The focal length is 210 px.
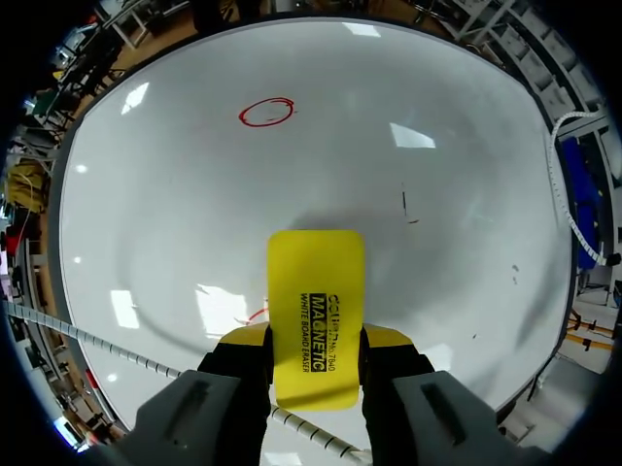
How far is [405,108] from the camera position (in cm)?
13.3

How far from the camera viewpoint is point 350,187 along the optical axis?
13.0 cm

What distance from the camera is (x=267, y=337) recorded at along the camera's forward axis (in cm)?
8.4

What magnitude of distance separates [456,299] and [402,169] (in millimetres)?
111

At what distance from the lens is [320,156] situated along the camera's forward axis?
0.425ft

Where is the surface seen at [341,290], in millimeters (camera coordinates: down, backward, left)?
(24, -90, -12)

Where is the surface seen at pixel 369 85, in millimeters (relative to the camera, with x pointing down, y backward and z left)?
(-127, -133, -45)

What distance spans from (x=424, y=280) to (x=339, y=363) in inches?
3.36

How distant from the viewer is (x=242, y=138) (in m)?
0.128

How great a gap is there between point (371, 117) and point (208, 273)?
16.3 cm

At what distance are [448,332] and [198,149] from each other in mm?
245

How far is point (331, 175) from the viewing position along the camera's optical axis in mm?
129

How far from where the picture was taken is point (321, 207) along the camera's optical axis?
0.129m

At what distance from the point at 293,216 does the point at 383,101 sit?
0.119m

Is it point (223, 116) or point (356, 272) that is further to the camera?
point (223, 116)

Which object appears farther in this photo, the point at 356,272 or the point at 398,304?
the point at 398,304

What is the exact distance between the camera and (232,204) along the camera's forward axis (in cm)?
12.7

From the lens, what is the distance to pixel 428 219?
131 mm

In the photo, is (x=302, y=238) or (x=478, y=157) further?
(x=478, y=157)

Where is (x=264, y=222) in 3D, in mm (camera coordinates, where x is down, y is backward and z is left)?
(-9, -127, 32)

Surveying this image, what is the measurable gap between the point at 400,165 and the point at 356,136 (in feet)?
0.125
